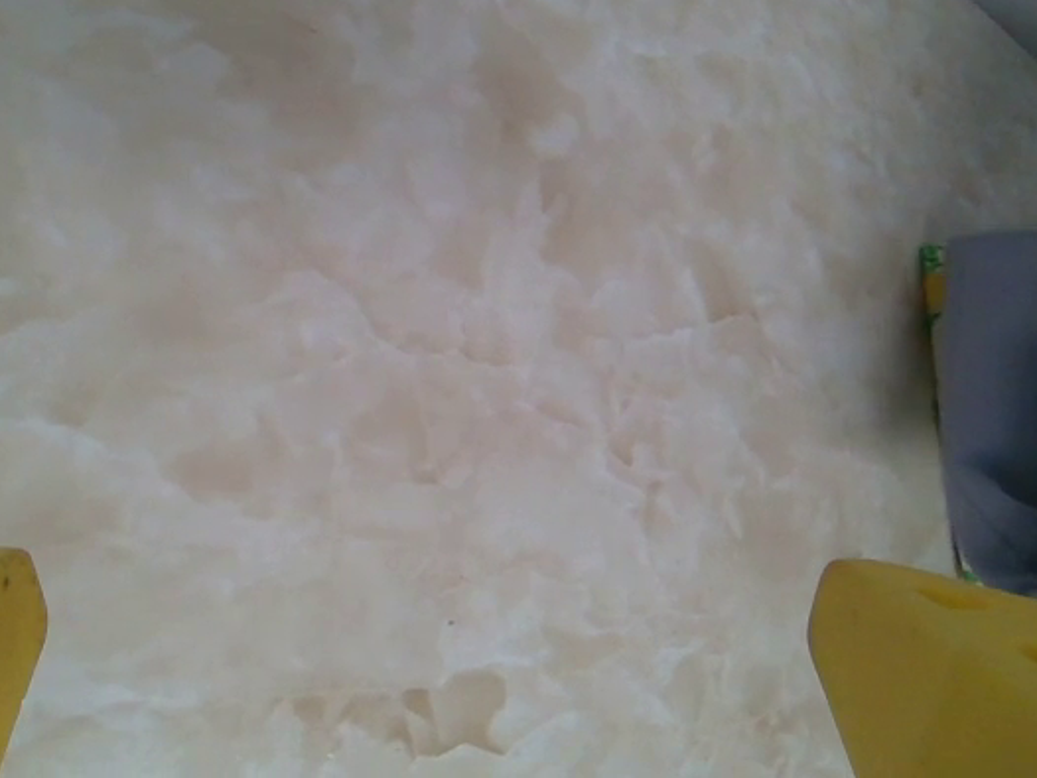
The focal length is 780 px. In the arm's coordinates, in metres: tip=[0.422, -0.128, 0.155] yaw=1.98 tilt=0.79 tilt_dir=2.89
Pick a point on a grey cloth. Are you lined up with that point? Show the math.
Grey cloth: at (1000, 339)
Where the gripper would land if lowered vertically: (157, 495)
Offset right in the image ≈ 0.352 m
Offset up in the image ≈ 0.059 m
Image right, in the arm's axes = (cos(yaw), sin(yaw)) = (cos(1.98), sin(1.98)) = (-0.398, 0.917)
Image up, in the arm's axes = (-sin(yaw), cos(yaw)) = (-0.917, -0.398)
Move = offset right * image right + offset up * image up = 0.352 * (-0.398, 0.917) + 0.059 * (-0.917, -0.398) = (-0.194, 0.299) m
New position = tip + move = (0.422, -0.128) + (-0.194, 0.299) = (0.228, 0.171) m
Length of the move = sqrt((-0.194)^2 + 0.299^2) = 0.356 m
Lined up (within 0.02 m)? 0.356 >= 0.02, so no
